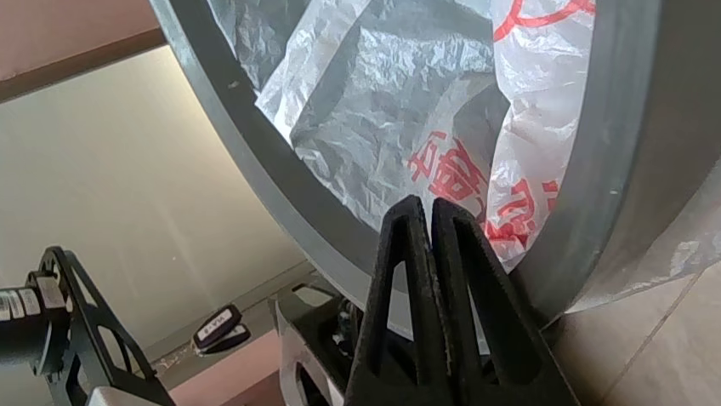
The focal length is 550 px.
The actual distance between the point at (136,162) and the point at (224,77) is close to 101.8 cm.
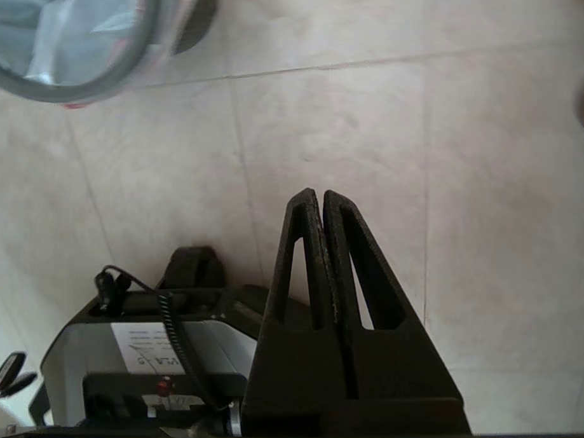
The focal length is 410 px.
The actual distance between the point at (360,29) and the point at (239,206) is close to 34.9 cm.
